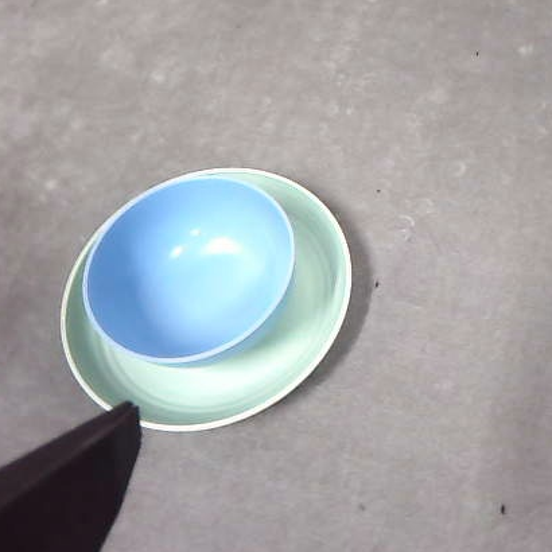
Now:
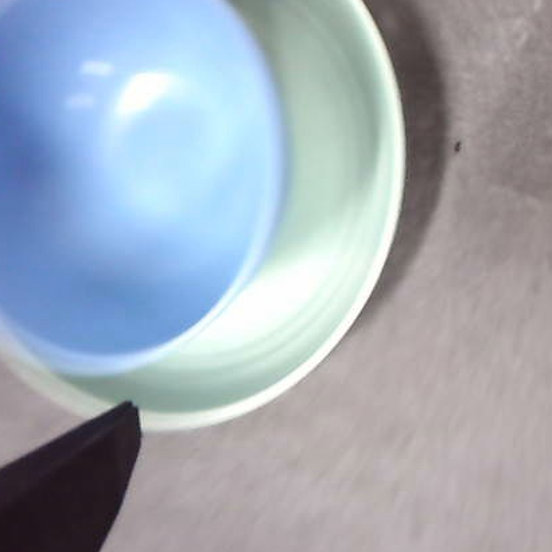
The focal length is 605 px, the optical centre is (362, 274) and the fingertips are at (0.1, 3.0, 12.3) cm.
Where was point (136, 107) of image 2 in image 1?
[205, 258]
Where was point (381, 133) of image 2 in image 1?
[338, 272]
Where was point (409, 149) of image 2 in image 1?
[352, 281]
